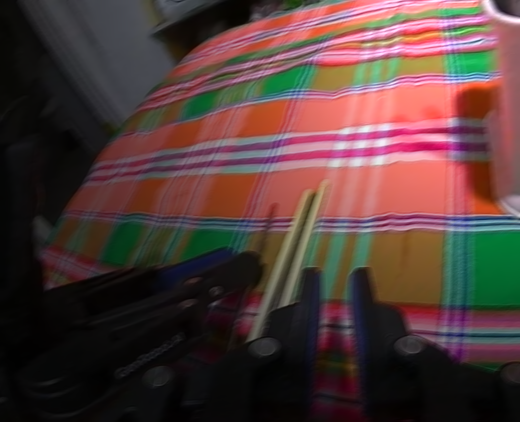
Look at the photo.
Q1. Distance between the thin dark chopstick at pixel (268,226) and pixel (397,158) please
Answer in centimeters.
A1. 9.6 cm

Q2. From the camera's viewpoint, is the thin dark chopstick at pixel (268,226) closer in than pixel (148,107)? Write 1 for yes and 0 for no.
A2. 1

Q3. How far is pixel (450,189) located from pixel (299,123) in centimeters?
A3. 14.5 cm

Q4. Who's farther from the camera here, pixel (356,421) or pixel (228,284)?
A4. Pixel (228,284)

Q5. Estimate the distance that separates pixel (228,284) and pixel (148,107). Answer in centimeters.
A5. 39.4 cm

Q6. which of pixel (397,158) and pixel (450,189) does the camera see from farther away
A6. Pixel (397,158)

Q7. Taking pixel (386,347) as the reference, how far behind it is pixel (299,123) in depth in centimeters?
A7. 20.4 cm

